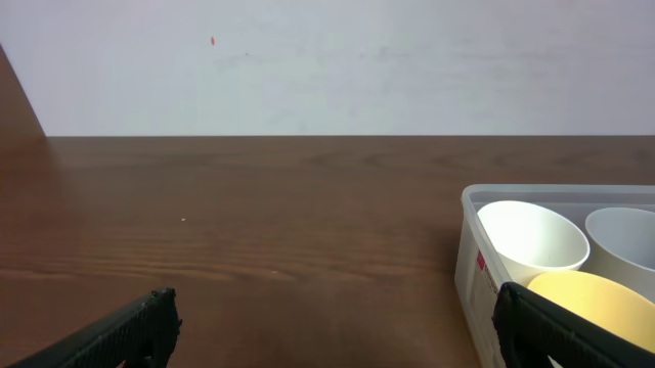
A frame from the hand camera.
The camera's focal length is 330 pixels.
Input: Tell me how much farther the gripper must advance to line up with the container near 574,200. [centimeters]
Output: roughly 17 cm
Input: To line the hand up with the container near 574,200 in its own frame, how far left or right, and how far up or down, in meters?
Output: right: 0.20 m and down: 0.06 m
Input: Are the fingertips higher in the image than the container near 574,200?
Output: no
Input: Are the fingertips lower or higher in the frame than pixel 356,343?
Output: higher
